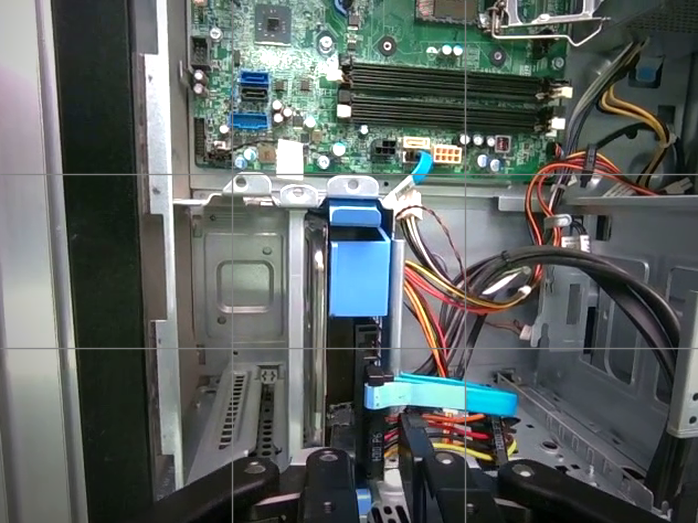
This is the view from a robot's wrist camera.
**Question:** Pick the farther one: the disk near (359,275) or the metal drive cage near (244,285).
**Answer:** The metal drive cage is more distant.

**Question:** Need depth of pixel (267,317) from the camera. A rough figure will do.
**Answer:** Approximately 12 in.

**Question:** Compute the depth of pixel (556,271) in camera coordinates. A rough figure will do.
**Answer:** Looks like 11 in.

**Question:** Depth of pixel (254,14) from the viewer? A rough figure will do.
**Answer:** Roughly 10 in from the viewpoint.

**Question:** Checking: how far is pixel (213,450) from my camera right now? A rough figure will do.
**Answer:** About 8 in from the camera.

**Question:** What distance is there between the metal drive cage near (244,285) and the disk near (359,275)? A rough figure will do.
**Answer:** approx 7 in

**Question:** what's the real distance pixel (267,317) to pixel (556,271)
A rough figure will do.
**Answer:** Around 8 in, point to point.

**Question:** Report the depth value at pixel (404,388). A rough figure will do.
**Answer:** It's about 6 in away.

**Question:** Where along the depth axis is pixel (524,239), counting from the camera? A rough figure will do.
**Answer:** Approximately 13 in.

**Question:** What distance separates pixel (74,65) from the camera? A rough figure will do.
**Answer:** 5 in, roughly.

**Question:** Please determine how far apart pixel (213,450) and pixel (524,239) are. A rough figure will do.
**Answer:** I'd say 10 in.

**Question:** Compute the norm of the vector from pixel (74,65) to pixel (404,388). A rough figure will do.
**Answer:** About 5 in, straight-line.

